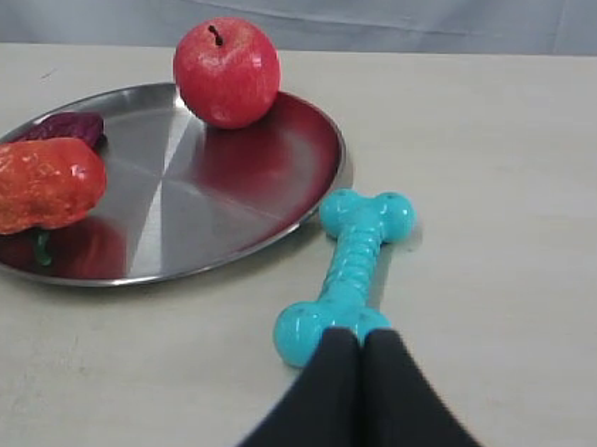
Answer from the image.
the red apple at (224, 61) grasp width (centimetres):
8
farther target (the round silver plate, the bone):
round silver plate
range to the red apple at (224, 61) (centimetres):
51
